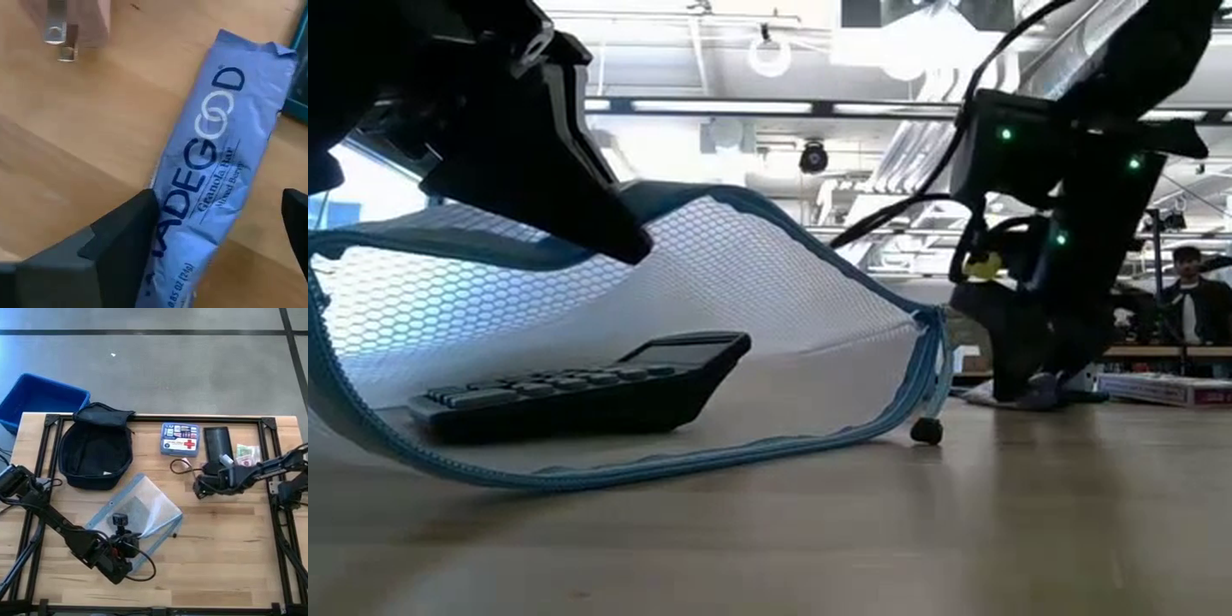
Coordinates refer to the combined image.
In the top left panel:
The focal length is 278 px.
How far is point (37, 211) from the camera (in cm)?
10.6
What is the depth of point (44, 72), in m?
0.115
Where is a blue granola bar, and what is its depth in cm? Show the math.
Location: (211, 154)
Opposite edges: (161, 157), (248, 192)
Span in pixels = √((248 − 161)² + (192 − 157)²) = 94 px
True span ≈ 3.5 cm
Depth = focal length × true span ÷ span in pixels = 278 × 3.5 ÷ 94 = 10.4 cm
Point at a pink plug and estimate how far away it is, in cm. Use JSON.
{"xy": [79, 21], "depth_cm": 10.3}
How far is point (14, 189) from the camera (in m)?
0.106
